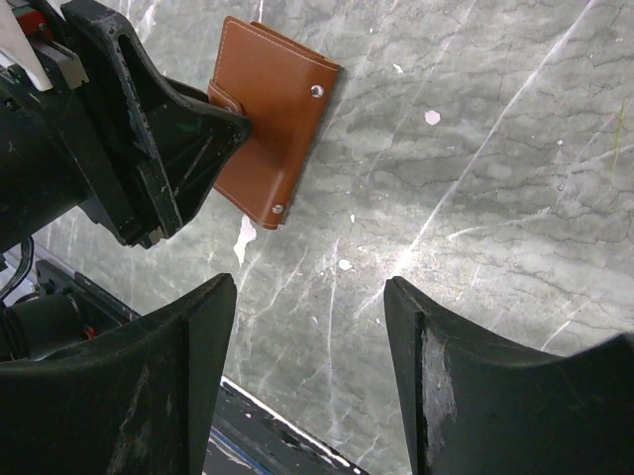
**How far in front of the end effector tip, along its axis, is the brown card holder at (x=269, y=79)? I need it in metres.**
0.123

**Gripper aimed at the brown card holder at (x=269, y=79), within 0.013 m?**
No

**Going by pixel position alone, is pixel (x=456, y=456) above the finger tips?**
No

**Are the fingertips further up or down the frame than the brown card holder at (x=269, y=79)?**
Down

